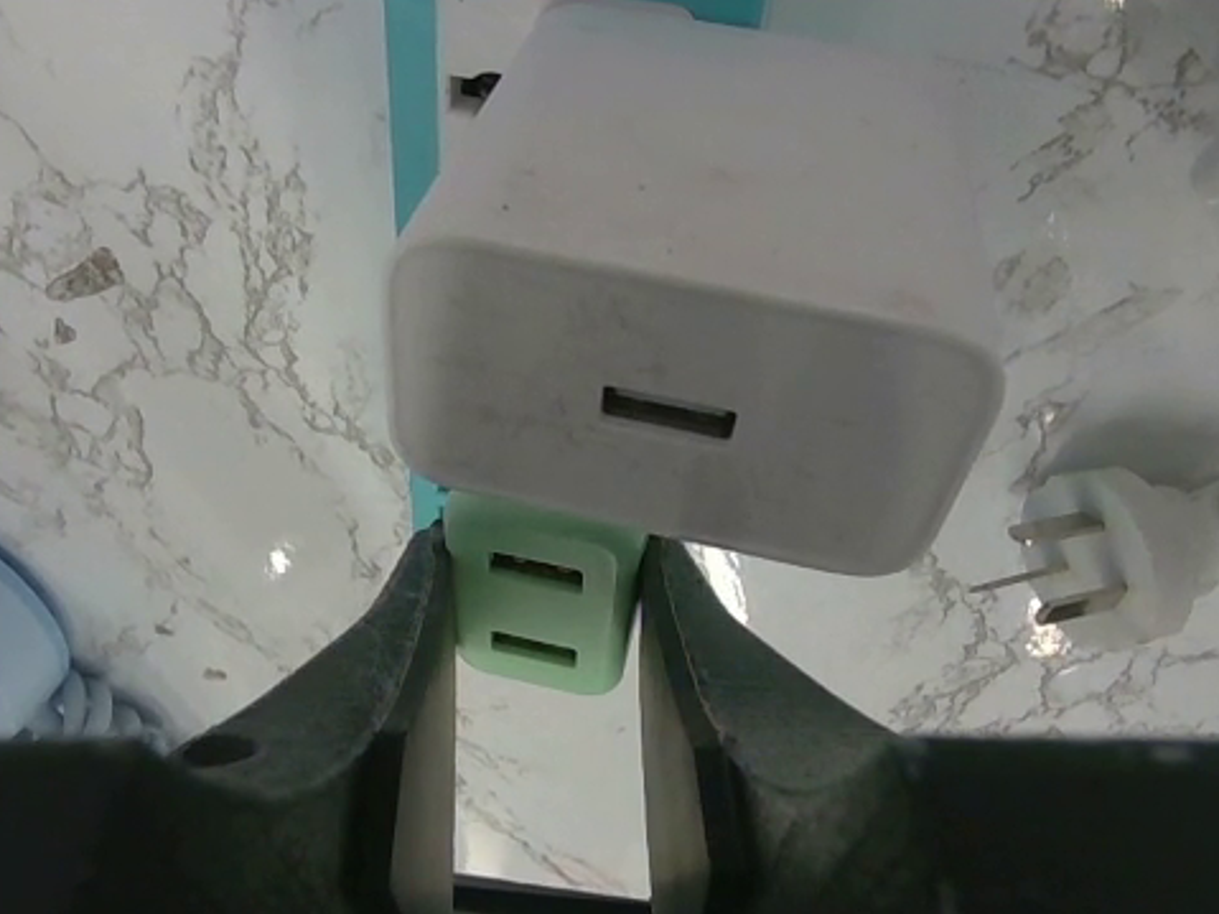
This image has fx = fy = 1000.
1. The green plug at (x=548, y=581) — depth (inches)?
5.2
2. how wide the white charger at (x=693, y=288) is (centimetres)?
4.8
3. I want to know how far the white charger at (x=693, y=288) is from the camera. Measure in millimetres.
80
